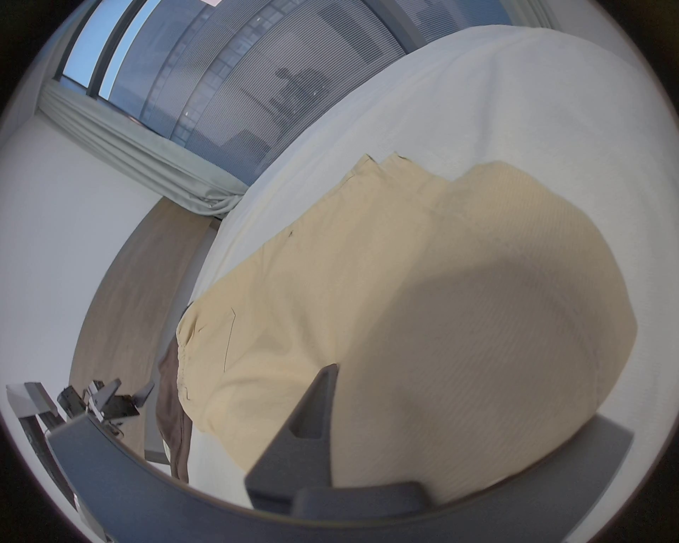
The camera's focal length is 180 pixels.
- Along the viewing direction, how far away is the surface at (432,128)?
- Estimated at 14.3 cm.
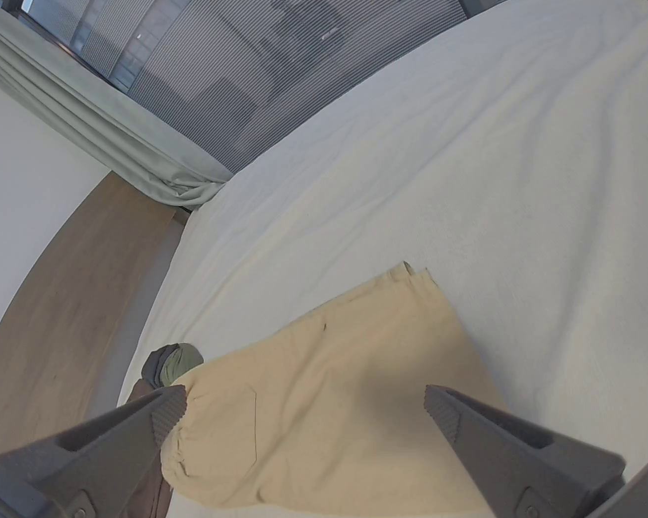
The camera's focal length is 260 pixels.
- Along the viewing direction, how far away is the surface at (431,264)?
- Estimated at 28.2 cm.
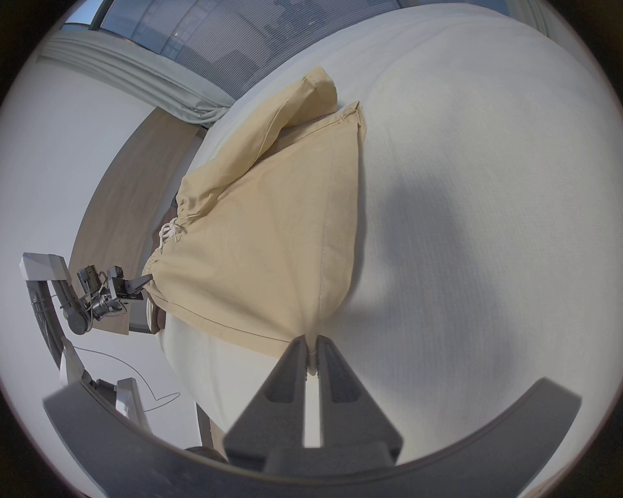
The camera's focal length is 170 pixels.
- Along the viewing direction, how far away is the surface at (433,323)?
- Estimated at 7.6 cm.
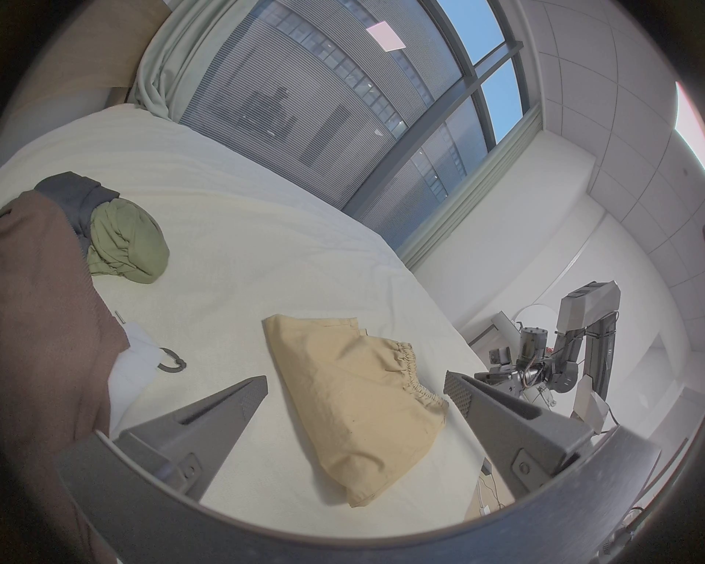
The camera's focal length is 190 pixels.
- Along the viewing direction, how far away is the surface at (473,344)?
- Estimated at 203.3 cm.
